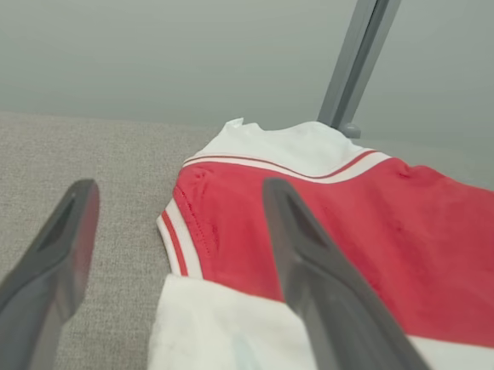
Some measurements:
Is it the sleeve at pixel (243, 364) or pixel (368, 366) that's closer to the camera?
pixel (368, 366)
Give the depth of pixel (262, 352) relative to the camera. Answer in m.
0.144 metres
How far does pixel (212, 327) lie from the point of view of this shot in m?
0.143 metres
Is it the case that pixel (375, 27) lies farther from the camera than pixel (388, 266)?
yes
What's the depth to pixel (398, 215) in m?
0.278 metres
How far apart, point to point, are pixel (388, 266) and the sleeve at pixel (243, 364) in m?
0.134 metres
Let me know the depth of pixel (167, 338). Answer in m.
0.135 metres
